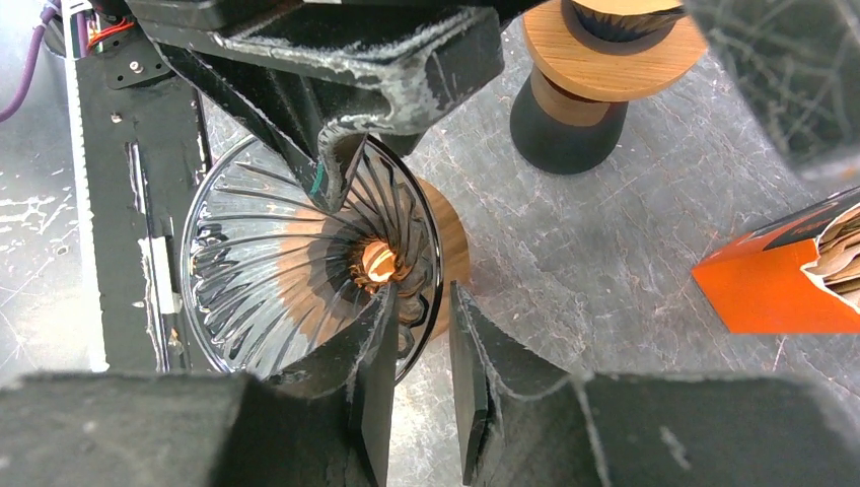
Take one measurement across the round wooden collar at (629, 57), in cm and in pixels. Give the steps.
Real span ≈ 8.4 cm
Endpoints: (527, 42), (691, 66)
Span in pixels = √((691 - 527)² + (66 - 42)²) = 166 px
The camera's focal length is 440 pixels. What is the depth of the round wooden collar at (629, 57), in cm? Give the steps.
Depth = focal length × real span / span in pixels = 440 × 8.4 / 166 = 22.3 cm
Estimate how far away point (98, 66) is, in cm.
43.1
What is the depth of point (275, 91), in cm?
12.0
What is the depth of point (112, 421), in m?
0.03
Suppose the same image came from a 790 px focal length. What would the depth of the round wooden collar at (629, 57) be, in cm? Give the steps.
Depth = focal length × real span / span in pixels = 790 × 8.4 / 166 = 40.0 cm
